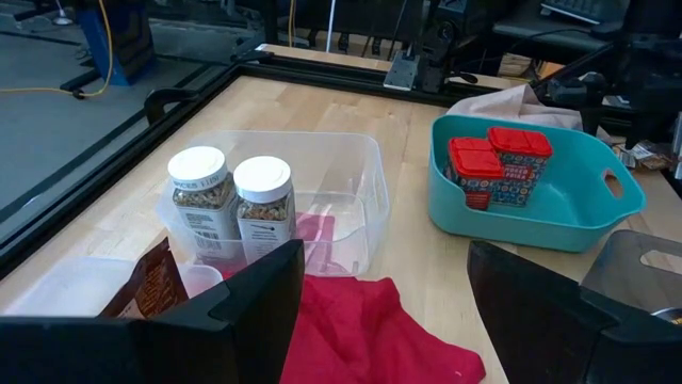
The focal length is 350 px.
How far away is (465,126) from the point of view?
1.406 ft

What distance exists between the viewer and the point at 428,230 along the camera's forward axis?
39.2 centimetres

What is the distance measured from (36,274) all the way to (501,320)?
0.41 metres

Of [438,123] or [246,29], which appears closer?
[438,123]

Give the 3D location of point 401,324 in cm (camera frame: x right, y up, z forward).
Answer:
(4.9, -11.2, 29.8)

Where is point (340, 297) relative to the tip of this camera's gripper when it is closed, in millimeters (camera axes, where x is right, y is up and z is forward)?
(-13, -66, 182)

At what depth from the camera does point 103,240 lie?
356 millimetres

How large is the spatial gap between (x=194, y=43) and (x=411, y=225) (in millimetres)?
3603

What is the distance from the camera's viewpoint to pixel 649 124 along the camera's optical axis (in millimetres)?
470

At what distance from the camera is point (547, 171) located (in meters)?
0.45

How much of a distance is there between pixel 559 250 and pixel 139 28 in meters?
3.24

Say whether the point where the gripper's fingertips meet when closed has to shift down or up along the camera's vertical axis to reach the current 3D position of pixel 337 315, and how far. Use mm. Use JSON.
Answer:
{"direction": "down", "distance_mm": 79}

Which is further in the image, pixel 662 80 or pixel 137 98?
pixel 137 98

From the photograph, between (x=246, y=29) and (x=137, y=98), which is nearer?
(x=137, y=98)

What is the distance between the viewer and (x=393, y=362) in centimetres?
27.1

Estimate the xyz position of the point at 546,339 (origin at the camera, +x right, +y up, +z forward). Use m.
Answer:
(0.040, -0.029, 0.068)

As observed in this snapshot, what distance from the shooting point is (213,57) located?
307.3 cm

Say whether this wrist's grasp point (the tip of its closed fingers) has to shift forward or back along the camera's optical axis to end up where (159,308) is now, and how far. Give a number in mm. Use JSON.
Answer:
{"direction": "forward", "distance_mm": 107}

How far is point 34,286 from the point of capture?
0.31 m

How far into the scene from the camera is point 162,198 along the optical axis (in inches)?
11.42

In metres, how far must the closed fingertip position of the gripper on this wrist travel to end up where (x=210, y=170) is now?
0.20

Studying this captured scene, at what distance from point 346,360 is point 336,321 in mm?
30

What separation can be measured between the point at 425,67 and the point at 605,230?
0.38 m

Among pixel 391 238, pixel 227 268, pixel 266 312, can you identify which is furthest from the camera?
pixel 391 238

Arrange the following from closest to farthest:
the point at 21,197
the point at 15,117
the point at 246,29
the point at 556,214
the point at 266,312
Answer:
the point at 266,312
the point at 556,214
the point at 21,197
the point at 15,117
the point at 246,29

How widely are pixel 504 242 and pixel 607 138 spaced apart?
0.29 m

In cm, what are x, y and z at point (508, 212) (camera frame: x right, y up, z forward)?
(20.2, -2.1, 42.2)
